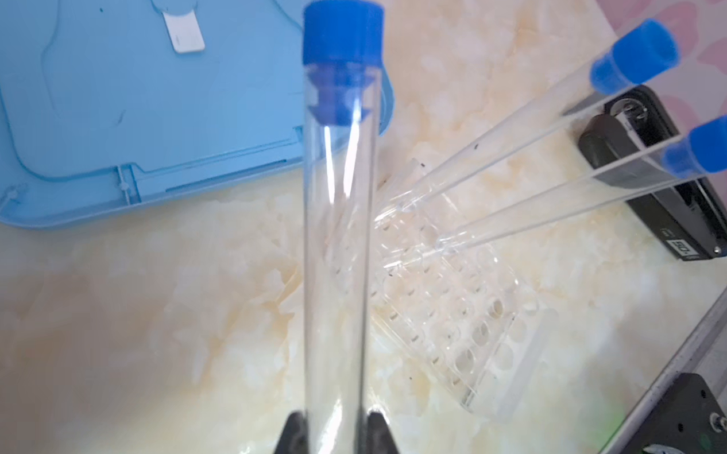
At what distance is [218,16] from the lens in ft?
0.784

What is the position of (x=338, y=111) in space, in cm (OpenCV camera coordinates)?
(-0.5, -2.0, 7.0)

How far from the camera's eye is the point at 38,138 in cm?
18.5

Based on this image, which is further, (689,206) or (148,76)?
(689,206)

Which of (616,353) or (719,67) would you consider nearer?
(616,353)

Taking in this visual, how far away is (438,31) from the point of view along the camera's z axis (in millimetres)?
320

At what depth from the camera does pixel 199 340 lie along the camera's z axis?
0.661 ft

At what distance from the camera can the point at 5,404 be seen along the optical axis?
0.538 ft

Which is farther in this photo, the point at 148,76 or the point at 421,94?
the point at 421,94

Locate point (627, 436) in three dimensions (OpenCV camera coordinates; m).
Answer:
(0.190, 0.141, 0.301)

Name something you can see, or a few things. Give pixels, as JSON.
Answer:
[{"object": "clear rack", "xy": [452, 311]}, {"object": "long clear blue-capped tube", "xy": [337, 204]}]

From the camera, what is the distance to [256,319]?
216mm

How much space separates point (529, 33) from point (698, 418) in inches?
12.74

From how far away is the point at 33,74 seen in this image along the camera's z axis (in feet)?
0.621

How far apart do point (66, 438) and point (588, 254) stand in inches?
14.31

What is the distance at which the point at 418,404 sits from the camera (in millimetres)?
243

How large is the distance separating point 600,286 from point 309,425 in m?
0.314

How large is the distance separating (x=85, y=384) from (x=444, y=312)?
0.206 metres
